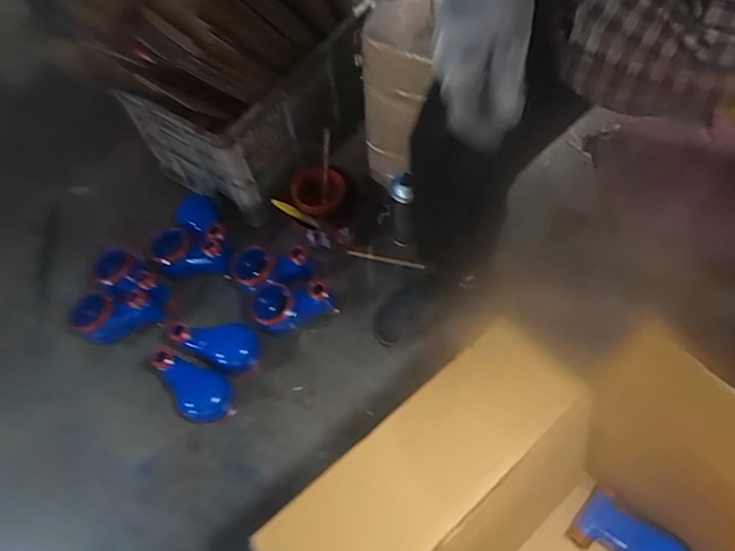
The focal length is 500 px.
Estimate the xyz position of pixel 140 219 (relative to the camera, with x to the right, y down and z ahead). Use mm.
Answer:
(-520, -129, 1142)

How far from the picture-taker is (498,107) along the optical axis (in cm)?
38.5

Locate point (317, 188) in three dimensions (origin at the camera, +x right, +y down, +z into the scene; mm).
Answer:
(-98, -172, 981)

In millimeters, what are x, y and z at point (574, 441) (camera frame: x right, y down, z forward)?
(269, 215, 643)

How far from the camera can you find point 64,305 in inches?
39.89

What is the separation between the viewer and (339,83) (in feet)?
3.335

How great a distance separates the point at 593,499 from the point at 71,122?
128.1 cm

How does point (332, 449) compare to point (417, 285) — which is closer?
point (332, 449)

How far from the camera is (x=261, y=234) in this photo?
3.297 feet

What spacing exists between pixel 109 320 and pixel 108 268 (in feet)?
0.579

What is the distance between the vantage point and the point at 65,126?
1.134m

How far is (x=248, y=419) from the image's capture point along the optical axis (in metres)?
0.847

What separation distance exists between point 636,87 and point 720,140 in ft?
1.678

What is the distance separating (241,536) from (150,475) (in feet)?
0.577

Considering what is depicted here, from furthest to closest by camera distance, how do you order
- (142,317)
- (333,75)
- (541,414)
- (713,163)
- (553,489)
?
1. (333,75)
2. (142,317)
3. (713,163)
4. (553,489)
5. (541,414)

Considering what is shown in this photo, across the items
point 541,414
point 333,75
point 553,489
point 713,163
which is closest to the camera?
point 541,414

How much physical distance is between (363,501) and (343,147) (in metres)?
0.788

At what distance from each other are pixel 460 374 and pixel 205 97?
0.577 meters

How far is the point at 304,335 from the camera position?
0.924 meters

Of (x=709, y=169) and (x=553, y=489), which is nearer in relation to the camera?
(x=553, y=489)

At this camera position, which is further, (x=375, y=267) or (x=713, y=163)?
(x=375, y=267)

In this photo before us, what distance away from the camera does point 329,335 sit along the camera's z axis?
3.008ft

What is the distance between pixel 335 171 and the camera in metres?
0.991
